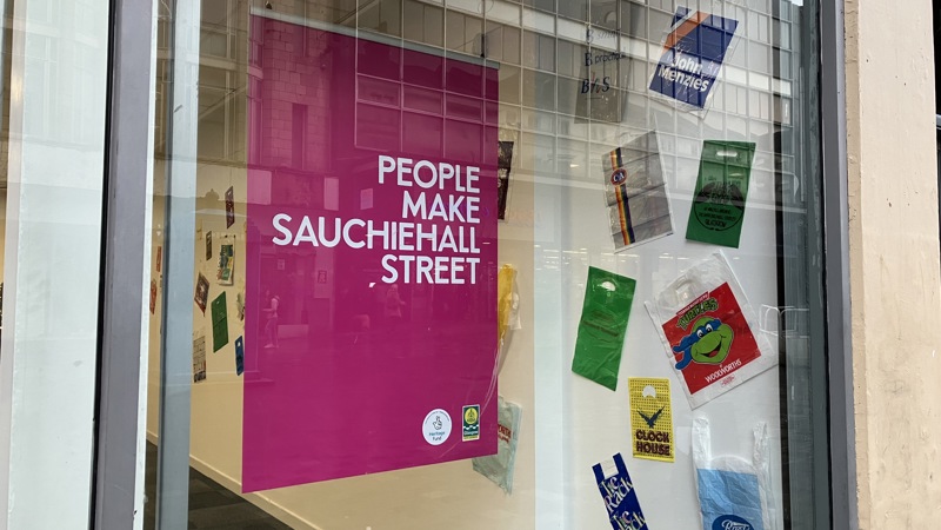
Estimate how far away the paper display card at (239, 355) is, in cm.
177.2
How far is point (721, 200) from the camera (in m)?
2.305
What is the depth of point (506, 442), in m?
2.729
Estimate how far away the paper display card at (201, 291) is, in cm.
141.6
